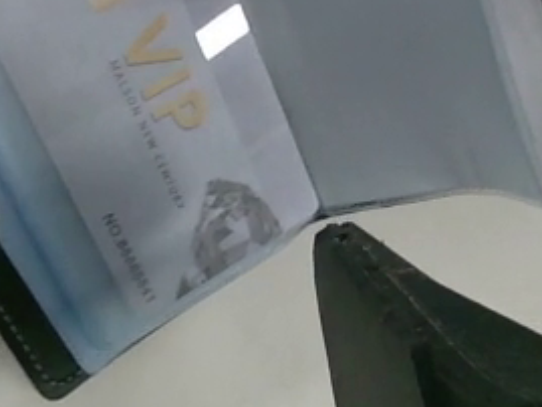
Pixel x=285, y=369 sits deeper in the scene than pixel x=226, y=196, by 1.2 inches.
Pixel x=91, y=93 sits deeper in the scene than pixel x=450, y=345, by 3.1 inches.
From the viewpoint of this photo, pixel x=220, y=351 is 8.3 inches away.
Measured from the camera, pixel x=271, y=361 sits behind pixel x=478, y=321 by 4.8 inches.
